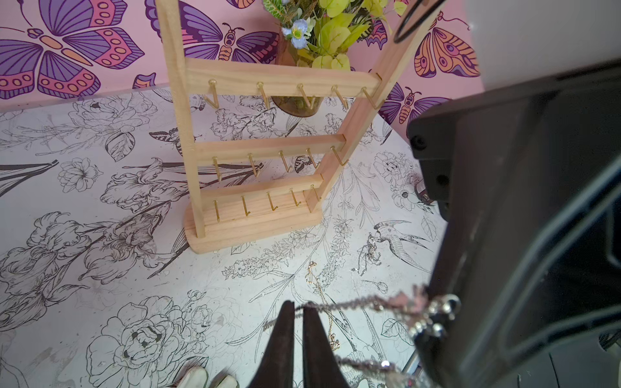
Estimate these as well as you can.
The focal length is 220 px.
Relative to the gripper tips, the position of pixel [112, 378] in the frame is lower.
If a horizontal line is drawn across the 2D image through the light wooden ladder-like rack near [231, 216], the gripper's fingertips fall below it.
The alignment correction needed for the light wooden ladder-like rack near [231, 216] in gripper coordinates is 10 centimetres to the left and 9 centimetres down.
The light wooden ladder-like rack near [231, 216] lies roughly 24 centimetres from the fingertips.
